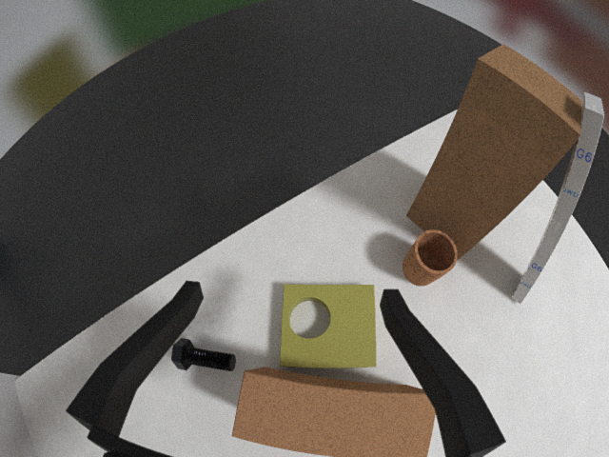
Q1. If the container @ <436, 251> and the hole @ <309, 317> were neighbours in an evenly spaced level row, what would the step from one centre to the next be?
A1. 14.3 centimeters

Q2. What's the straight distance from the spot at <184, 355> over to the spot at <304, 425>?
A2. 15.1 centimeters

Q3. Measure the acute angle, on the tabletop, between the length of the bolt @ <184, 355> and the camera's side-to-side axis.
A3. 3 deg

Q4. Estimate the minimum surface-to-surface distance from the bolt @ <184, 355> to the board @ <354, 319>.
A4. 4.9 centimeters

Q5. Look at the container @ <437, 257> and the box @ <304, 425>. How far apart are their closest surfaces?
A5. 11.2 centimeters

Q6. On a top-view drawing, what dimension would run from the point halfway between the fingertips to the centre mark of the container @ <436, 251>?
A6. 15.2 centimeters

